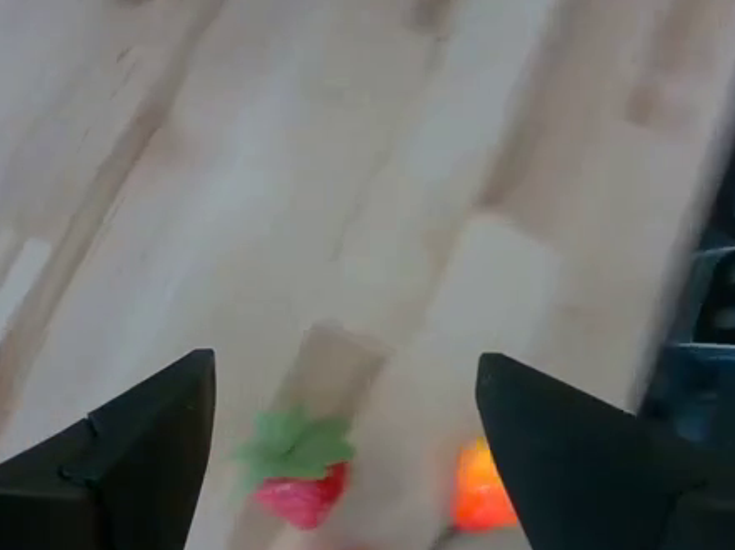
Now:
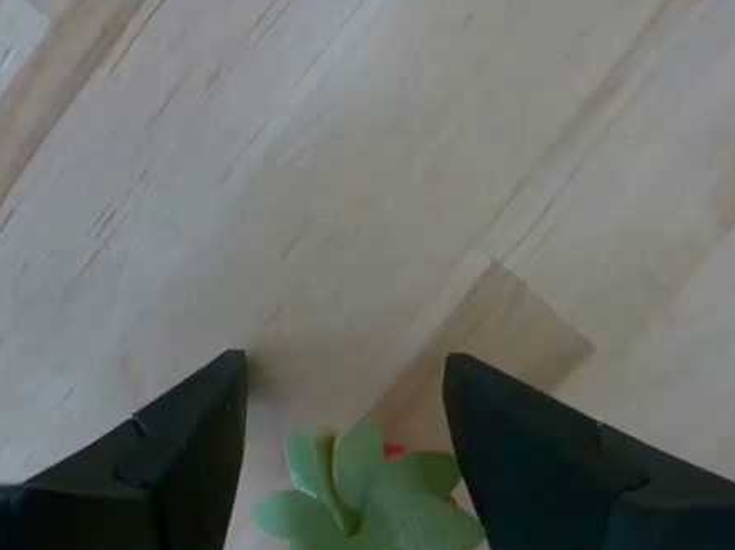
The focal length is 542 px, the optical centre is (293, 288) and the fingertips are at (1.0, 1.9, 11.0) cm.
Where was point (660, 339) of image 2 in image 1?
[421, 341]
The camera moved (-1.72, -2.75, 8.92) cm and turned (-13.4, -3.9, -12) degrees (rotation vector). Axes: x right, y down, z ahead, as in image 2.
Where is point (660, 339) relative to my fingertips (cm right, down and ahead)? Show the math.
Match in image 1: (421, 341)
Lens distortion: small
Without the rotation = (421, 341) rotated by (13.4, 3.9, 12) degrees = (460, 244)
Disparity in x = 460 - 660 = -200 px
Pixels from centre = 460 - 293 = 167 px
Depth = (focal length * move right - pixels from centre * move ahead) / disparity = (542 * (-1.72) - 167 * 8.92) / (-200) = (-932.24 - 1489.64) / (-200) = -2421.88 / (-200) = 12.1 cm
Right of the camera = (x - centre x) * depth / focal length = (660 - 293) * 12.1 / 542 = 8.2 cm
Down from the camera = (y - centre y) * depth / focal length = (339 - 288) * 12.1 / 542 = 1.1 cm
Offset = (right, down, depth) - fingertips = (8.2, 1.1, 12.1) - (1.0, 1.9, 11.0) = (7.2, -0.8, 1.1) cm
Would the fingertips close on that exact spot? no
